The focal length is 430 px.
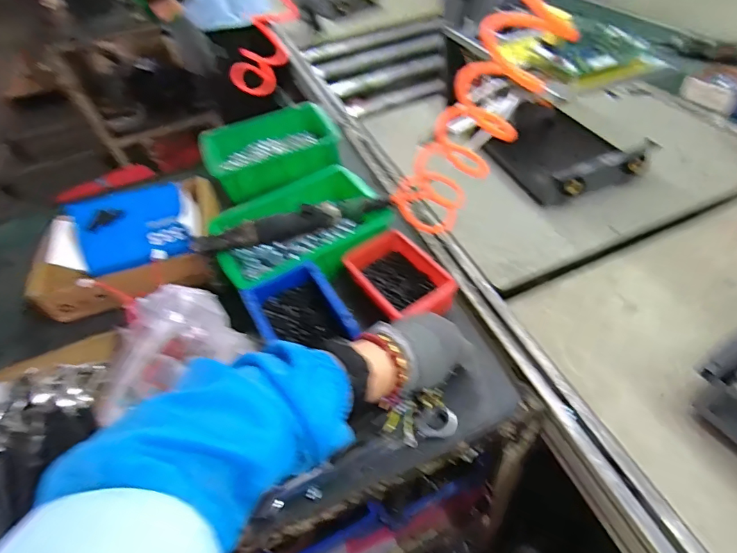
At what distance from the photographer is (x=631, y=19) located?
3.472ft

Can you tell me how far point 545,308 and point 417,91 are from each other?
2.492 feet

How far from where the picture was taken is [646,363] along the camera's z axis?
51.2cm

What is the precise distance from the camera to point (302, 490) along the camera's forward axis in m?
0.460

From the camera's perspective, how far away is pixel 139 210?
27.40 inches

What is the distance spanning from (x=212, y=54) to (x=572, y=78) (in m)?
1.034

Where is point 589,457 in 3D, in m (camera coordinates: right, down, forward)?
(0.239, 0.196, 0.450)

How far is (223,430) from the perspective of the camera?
0.280m

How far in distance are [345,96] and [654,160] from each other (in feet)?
2.593

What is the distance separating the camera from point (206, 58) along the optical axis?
123.9cm

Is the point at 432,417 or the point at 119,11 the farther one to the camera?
the point at 119,11

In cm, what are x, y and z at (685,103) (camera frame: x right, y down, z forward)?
(66.6, -36.2, 85.6)

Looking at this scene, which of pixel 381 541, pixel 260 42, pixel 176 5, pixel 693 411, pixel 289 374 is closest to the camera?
pixel 289 374

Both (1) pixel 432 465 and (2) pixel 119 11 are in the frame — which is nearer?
(1) pixel 432 465

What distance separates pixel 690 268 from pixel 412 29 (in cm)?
124.5

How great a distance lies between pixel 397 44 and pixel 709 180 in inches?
40.63

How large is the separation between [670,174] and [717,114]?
0.865 ft

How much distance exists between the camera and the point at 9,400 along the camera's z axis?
53.3 centimetres

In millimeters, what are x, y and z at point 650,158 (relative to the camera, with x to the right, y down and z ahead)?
(485, -202, 706)

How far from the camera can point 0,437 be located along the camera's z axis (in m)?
0.507

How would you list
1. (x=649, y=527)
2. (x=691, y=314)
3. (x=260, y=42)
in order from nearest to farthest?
(x=649, y=527)
(x=691, y=314)
(x=260, y=42)

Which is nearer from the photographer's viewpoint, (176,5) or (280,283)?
(280,283)

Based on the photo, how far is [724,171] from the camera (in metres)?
0.719
